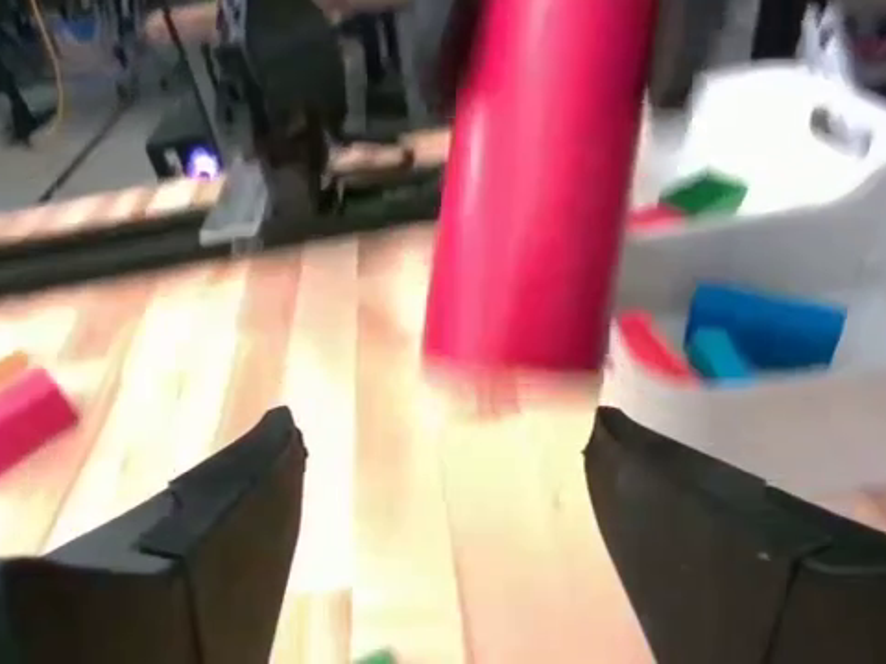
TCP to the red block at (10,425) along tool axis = 20.3 cm.
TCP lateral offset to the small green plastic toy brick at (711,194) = Right by 20.1 cm.
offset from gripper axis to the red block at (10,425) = Left by 22.6 cm / down by 10.7 cm.
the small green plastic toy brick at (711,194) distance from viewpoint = 39.0 cm.
